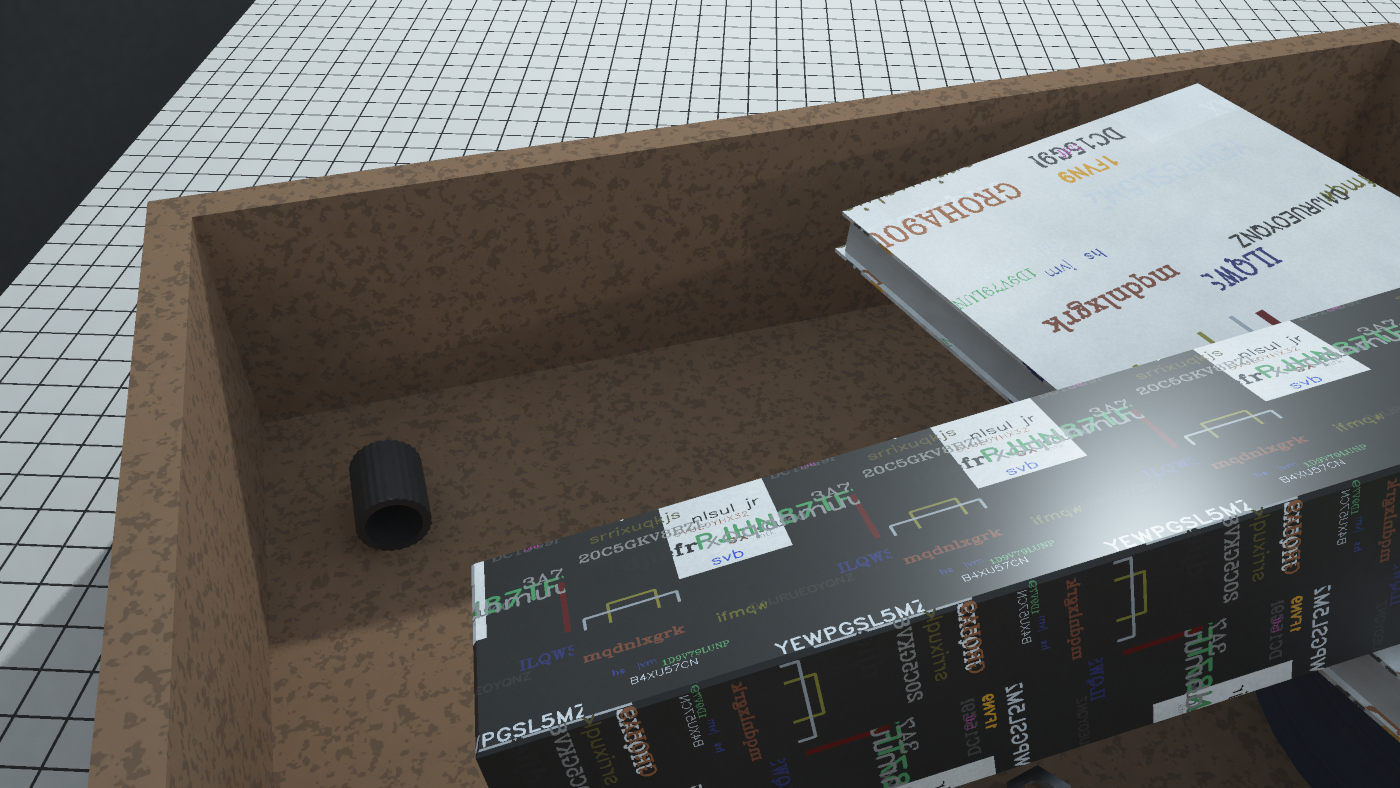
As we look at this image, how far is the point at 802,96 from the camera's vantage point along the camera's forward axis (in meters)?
0.50

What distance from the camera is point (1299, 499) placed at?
0.17 meters

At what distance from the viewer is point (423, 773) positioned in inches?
9.84

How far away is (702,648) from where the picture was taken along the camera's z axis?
17.4 centimetres

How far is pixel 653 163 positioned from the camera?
31.9 centimetres

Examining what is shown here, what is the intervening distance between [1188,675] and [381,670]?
0.18 metres

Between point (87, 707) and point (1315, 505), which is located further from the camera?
point (87, 707)

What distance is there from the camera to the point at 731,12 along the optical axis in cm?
57.1

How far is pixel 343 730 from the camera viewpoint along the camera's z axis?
25.8 cm

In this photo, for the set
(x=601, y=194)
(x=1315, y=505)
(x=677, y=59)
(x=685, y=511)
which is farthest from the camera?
(x=677, y=59)

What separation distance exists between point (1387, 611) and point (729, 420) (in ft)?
0.61

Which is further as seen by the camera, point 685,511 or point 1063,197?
point 1063,197

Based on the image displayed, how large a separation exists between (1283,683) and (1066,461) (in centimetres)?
10.6

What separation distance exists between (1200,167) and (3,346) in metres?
0.37

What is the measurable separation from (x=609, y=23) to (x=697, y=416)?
29.6 cm

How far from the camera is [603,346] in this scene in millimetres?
356

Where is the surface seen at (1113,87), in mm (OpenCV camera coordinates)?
(129, -96, 351)

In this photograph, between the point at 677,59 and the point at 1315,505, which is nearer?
the point at 1315,505

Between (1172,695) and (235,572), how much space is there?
0.638ft

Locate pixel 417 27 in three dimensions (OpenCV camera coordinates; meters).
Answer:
(-0.139, -0.181, 0.555)

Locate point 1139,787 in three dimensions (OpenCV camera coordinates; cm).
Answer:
(9.7, 8.7, 24.9)

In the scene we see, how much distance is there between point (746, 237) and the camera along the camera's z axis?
345mm

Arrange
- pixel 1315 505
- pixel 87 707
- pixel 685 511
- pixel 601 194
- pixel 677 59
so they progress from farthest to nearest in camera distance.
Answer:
pixel 677 59 > pixel 601 194 > pixel 87 707 > pixel 685 511 > pixel 1315 505
